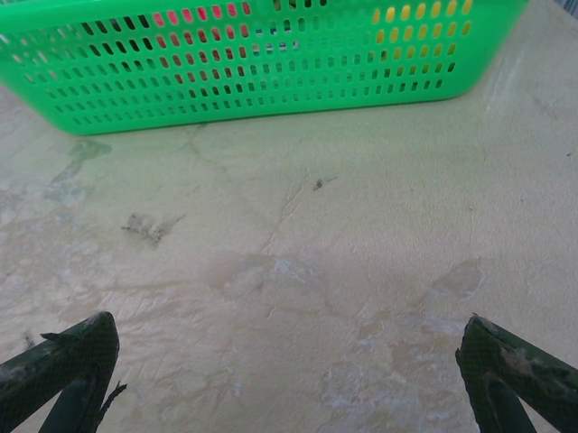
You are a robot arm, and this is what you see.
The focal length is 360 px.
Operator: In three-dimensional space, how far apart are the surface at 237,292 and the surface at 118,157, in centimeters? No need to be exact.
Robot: Best guess: 14 cm.
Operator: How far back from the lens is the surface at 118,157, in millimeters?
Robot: I'd say 237 mm.
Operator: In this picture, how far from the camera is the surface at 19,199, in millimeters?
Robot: It's about 223 mm away.
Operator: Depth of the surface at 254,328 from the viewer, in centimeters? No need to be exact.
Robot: Roughly 16 cm from the viewpoint.
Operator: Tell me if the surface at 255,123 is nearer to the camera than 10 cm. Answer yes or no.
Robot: no
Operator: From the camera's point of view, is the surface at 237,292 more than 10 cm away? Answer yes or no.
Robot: yes
